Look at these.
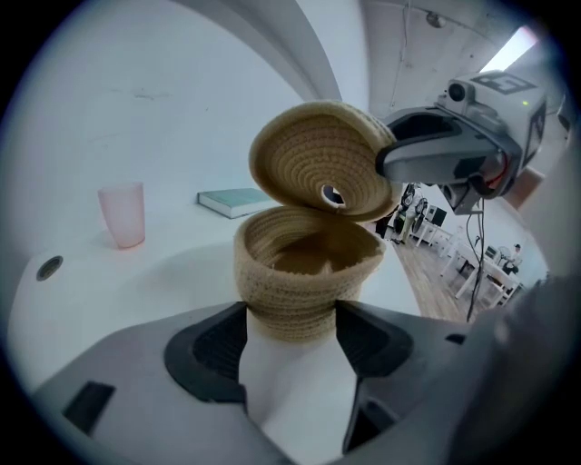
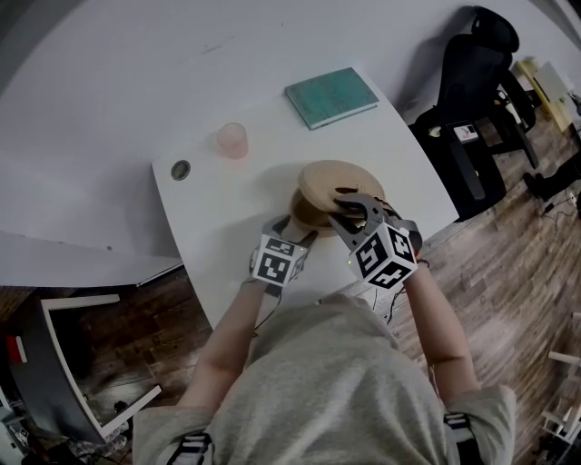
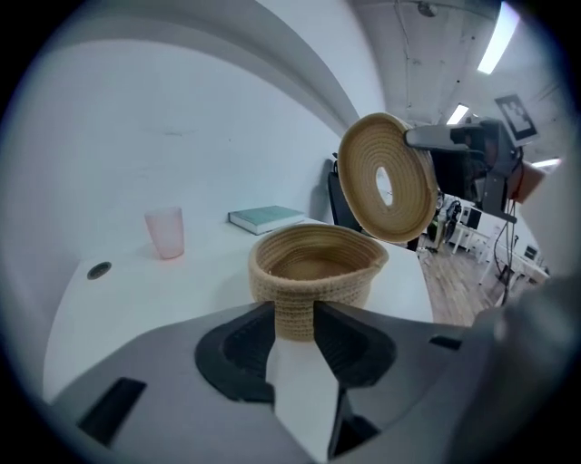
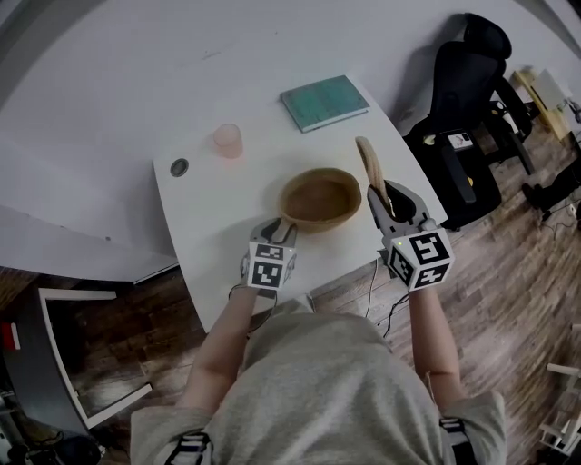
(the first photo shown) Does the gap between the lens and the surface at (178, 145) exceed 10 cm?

Yes

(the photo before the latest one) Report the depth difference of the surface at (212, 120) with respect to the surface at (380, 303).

12.5 cm

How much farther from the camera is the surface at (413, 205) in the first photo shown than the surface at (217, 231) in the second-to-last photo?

178.4 cm

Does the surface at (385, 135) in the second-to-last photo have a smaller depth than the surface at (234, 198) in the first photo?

Yes

